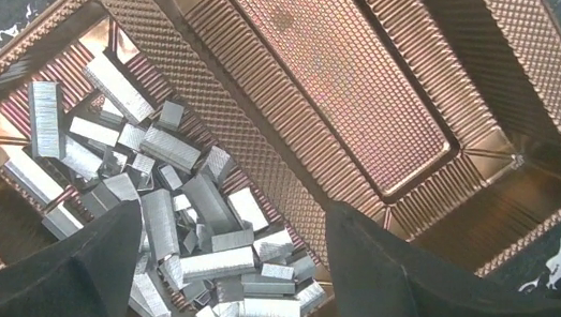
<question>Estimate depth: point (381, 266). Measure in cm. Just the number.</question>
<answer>9.2</answer>
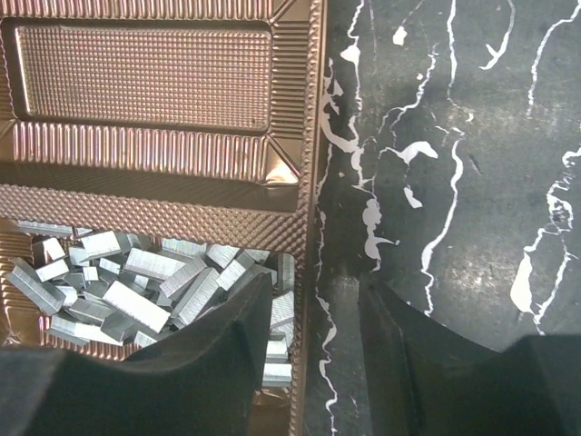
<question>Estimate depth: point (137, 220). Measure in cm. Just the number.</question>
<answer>15.6</answer>
